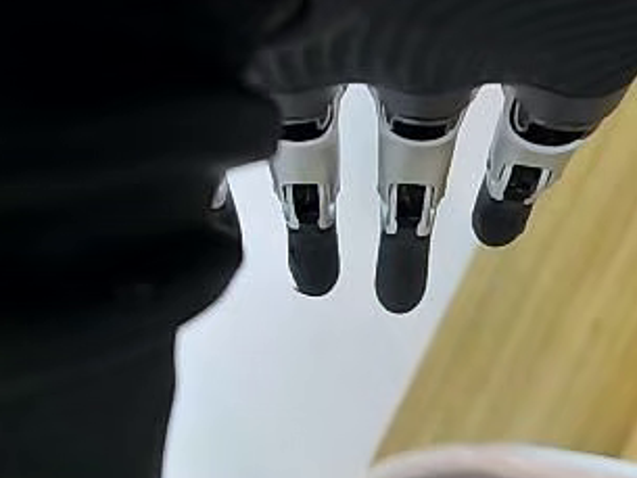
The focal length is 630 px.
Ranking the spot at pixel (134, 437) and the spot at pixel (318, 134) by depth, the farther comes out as the spot at pixel (318, 134).
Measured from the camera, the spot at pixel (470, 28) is 7 cm away.
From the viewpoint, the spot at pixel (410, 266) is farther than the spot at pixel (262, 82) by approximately 9 cm.
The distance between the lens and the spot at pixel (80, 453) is 6 cm.
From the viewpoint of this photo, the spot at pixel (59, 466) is 6 cm away.
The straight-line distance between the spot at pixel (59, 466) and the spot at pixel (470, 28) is 6 cm.
